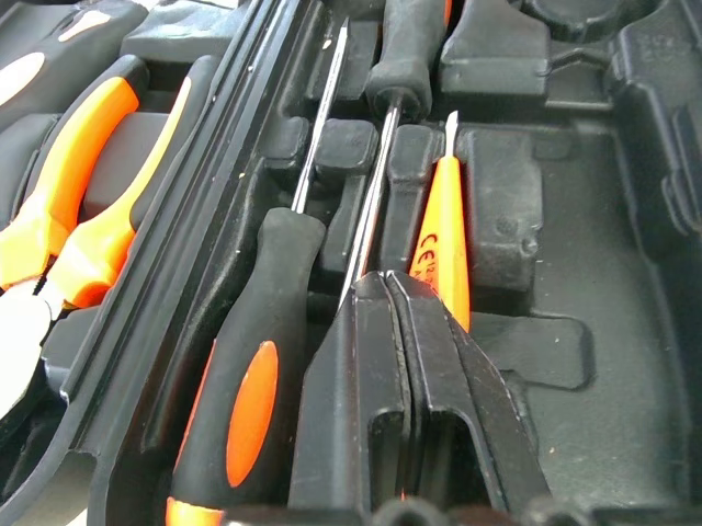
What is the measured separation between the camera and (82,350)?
0.103 meters

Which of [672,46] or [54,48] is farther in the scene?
[54,48]

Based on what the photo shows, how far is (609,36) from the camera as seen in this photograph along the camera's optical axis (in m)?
0.150

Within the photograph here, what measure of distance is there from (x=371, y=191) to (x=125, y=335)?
0.248ft

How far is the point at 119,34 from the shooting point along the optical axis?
18.1 cm

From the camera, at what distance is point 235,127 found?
5.34 inches

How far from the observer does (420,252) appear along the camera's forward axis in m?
0.116

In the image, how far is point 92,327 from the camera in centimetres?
10.6

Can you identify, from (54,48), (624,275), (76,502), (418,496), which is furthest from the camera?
(54,48)

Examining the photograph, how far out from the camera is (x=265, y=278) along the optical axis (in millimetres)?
112

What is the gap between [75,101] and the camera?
158 millimetres

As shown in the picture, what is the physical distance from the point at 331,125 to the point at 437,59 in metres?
0.048

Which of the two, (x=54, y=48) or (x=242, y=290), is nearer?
(x=242, y=290)

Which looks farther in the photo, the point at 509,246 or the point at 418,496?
the point at 509,246

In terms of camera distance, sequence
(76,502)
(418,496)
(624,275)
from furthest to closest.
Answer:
(624,275), (76,502), (418,496)

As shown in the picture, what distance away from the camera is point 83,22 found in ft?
0.606

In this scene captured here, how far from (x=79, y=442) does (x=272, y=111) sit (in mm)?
109

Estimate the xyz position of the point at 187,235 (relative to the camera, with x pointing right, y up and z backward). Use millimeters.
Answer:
(-44, 8, -118)

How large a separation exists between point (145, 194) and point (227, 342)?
0.058 m

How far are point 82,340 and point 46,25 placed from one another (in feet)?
0.564

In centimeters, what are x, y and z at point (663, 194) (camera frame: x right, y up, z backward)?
(8.4, 1.9, -11.5)

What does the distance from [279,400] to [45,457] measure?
0.171 ft

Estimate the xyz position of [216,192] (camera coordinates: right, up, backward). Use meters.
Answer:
(-0.038, 0.021, -0.123)
